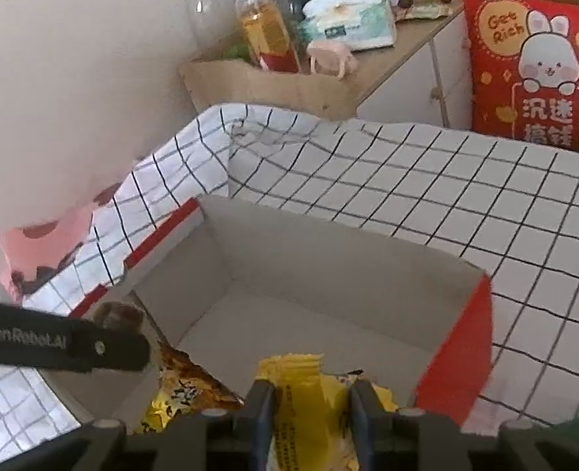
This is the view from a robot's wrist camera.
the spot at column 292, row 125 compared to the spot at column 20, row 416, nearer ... the spot at column 20, row 416
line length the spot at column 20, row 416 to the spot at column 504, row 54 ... 1025 millimetres
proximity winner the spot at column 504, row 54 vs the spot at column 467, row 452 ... the spot at column 467, row 452
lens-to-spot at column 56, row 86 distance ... 688 millimetres
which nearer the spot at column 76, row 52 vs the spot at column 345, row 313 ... the spot at column 345, row 313
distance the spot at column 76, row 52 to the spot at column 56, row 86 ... 63 millimetres
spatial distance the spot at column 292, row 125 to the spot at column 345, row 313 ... 388 millimetres
